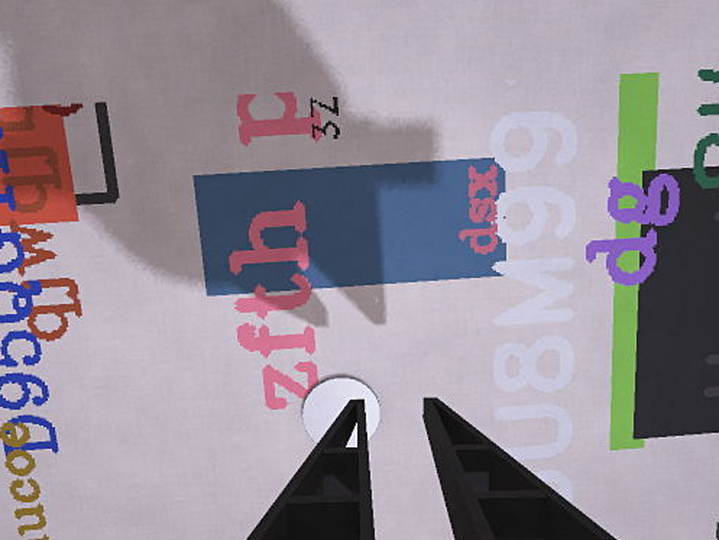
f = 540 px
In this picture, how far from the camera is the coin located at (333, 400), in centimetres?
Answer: 17.4
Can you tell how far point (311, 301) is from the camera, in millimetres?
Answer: 170
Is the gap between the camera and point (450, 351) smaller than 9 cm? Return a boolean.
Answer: False
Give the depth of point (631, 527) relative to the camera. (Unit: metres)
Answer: 0.190
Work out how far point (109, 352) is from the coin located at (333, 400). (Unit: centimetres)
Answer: 7.3
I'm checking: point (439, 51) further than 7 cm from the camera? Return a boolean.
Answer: True
